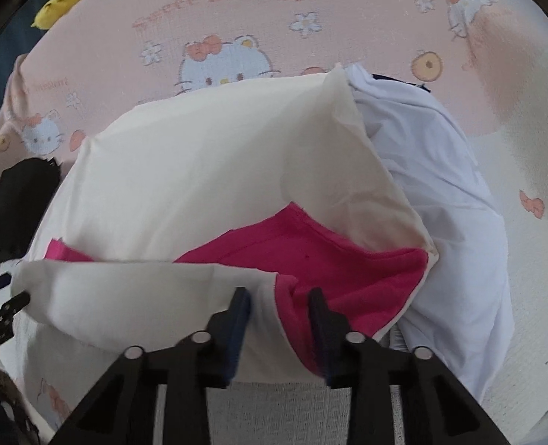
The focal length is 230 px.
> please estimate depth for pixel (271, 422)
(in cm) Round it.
11 cm from the camera.
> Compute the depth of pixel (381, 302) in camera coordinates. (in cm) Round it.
About 12 cm.
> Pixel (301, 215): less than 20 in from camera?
Yes
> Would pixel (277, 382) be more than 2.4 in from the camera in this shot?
Yes
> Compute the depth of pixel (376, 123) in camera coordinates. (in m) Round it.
Close to 0.19 m.
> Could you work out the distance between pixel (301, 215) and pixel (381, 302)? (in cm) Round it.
Estimated: 9 cm.
